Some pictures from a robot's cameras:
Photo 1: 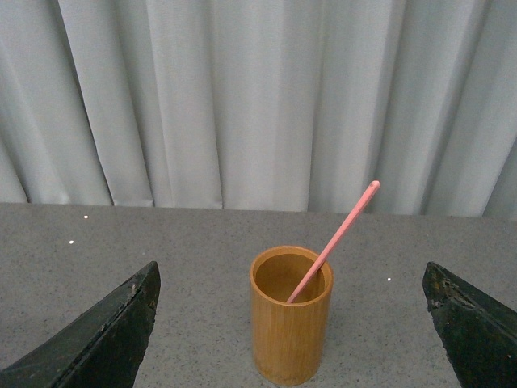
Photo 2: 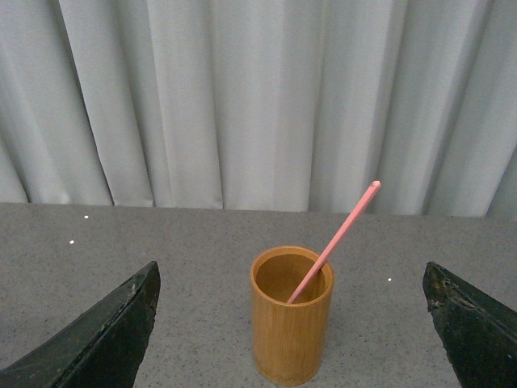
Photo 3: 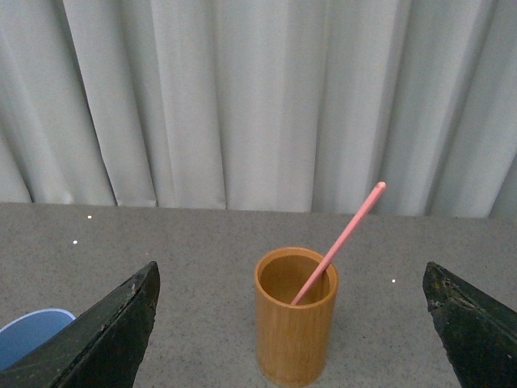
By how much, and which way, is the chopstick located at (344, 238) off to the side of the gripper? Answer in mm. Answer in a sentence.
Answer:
Compared with the fingertips, the chopstick located at (344, 238) sits off to the side by 72 millimeters right.
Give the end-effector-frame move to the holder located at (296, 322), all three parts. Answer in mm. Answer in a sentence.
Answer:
The hand-frame displacement from the fingertips to the holder located at (296, 322) is 25 millimeters right, 168 millimeters down and 115 millimeters forward.
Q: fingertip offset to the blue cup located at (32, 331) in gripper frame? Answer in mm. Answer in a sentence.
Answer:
To land the fingertips on the blue cup located at (32, 331), translate the gripper 210 millimeters left, 176 millimeters down and 109 millimeters forward.
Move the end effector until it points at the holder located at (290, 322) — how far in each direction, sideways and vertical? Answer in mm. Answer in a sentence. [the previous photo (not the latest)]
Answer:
Depth aside, aligning with the holder located at (290, 322) needs a move of 20 millimeters right and 171 millimeters down.
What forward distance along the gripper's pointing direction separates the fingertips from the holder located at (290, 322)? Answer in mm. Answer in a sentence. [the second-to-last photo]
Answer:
Projected onto the approach axis, the distance from the fingertips to the holder located at (290, 322) comes to 117 millimeters.
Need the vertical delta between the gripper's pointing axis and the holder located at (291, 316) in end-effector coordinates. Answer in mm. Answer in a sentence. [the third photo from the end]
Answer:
To line the gripper up with the holder located at (291, 316) in its own frame, it must move 164 millimeters down.
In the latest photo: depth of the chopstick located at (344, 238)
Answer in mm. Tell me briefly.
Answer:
The depth of the chopstick located at (344, 238) is 302 millimeters.
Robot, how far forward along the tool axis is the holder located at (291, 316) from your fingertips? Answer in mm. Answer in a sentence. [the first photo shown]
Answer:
The remaining forward travel before the fingers are even with the holder located at (291, 316) is 118 millimeters.
